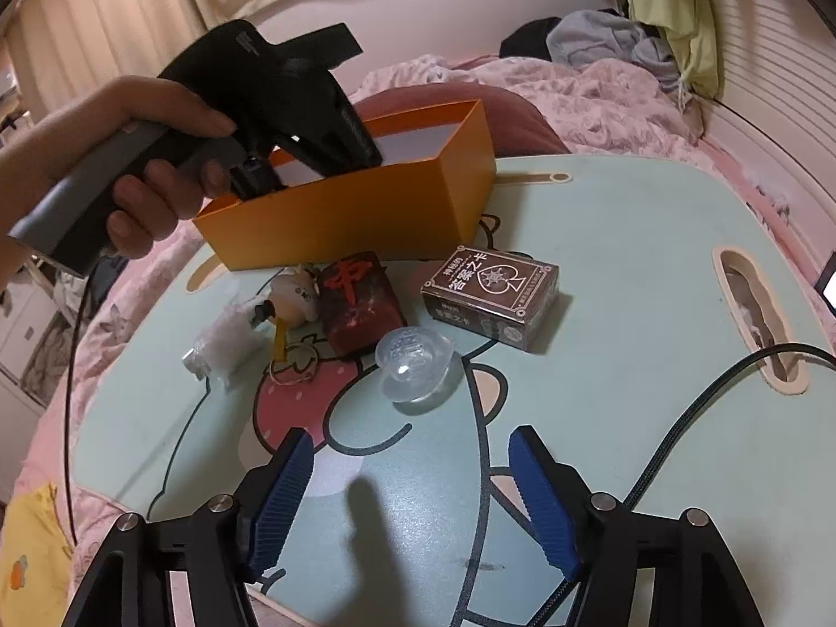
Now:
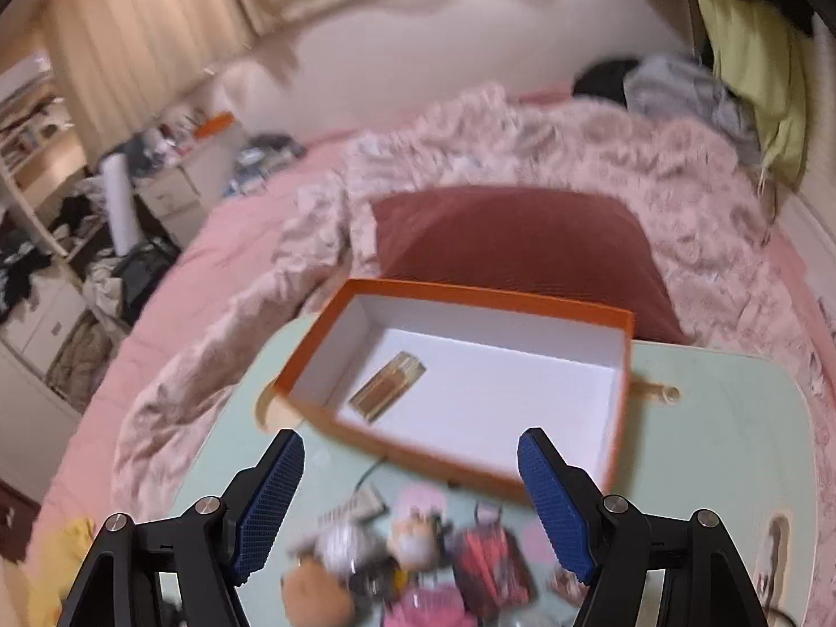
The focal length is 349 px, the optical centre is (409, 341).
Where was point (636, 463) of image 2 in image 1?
[526, 217]
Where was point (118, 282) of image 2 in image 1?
[85, 280]
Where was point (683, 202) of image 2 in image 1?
[590, 103]
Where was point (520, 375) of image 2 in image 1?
hidden
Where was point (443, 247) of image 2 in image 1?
hidden
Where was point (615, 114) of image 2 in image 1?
[539, 65]
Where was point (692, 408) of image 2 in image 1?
[584, 183]
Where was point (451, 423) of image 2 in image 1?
hidden
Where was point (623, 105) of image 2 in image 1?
[548, 59]
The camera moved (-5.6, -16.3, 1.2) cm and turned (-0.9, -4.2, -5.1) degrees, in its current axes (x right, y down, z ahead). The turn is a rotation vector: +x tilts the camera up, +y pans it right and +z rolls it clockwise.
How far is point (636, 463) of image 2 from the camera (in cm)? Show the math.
In image 1: (526, 217)
Lens distortion: too large to triangulate
Depth ≈ 19.3 cm
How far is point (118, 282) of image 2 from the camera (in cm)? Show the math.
In image 1: (85, 280)
Lens distortion: too large to triangulate
Depth ≈ 118.2 cm
